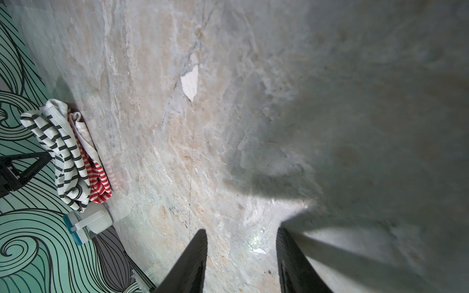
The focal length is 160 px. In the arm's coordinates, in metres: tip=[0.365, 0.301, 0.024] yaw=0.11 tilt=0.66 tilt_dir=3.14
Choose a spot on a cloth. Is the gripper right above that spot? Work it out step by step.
Cloth: pixel (101, 192)
Going straight down, the gripper lands at: (252, 220)
Gap right in the image ≈ -0.328 m
Gap up in the image ≈ -0.122 m, after correcting for the viewing angle (in raw pixels, the point is above the landing spot)
Image right, in the arm's axes = (cos(yaw), sin(yaw)) = (cos(0.11), sin(0.11)) = (0.994, 0.110)
Image up, in the arm's axes = (-sin(yaw), cos(yaw)) = (-0.110, 0.994)
Move = gap right × image right + gap up × image up = -0.328 × (0.994, 0.110) + (-0.122) × (-0.110, 0.994) = (-0.313, -0.157) m
Target = tip + move = (0.365, 0.301) + (-0.313, -0.157) = (0.052, 0.144) m
Distance to move = √((-0.313)² + (-0.157)²) = 0.350 m
Lined up (within 0.02 m)? 0.350 ≥ 0.02, so no
